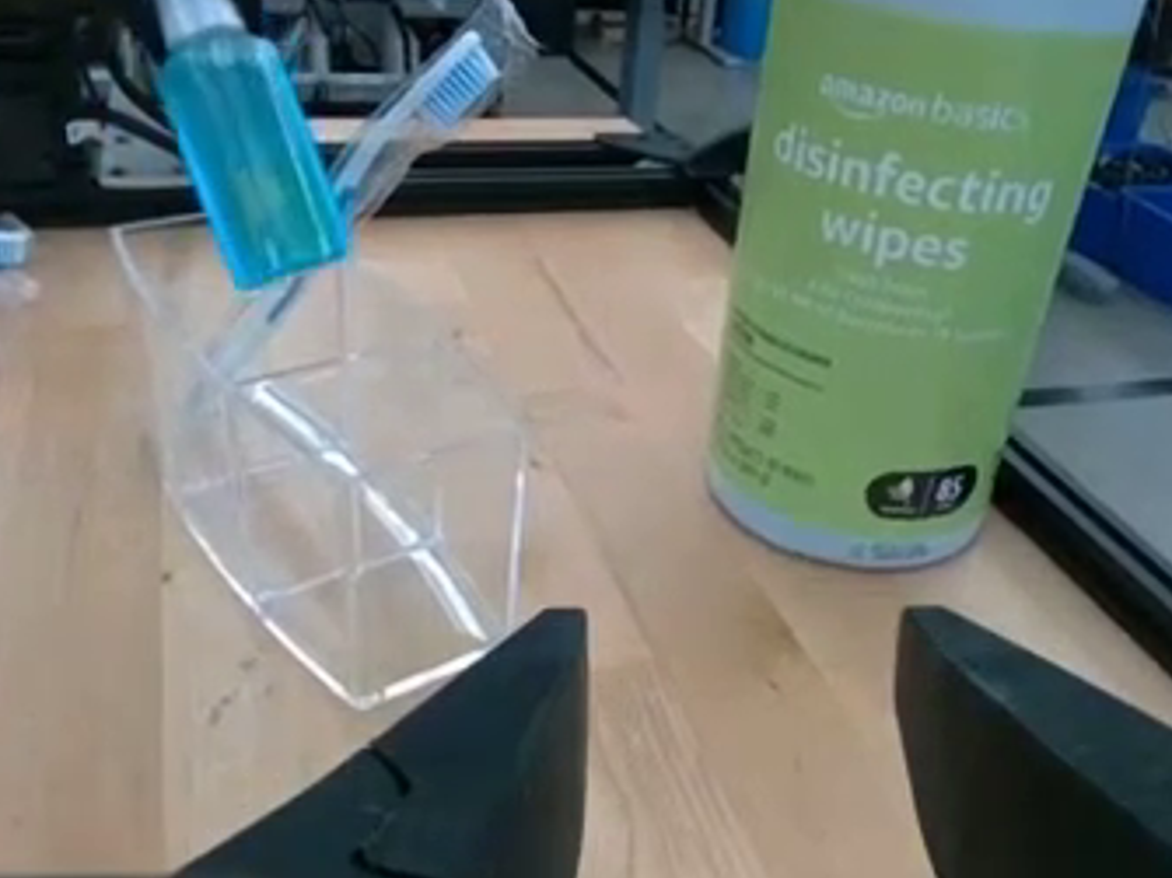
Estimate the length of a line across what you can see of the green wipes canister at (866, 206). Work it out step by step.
True size: about 9.8 cm
Opposite edges: (745, 186), (1066, 241)
Size in the image = sqrt((1066 - 745)^2 + (241 - 186)^2) = 326 px
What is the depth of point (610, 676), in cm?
33.6
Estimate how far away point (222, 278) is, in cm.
54.3
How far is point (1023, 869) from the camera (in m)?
0.079
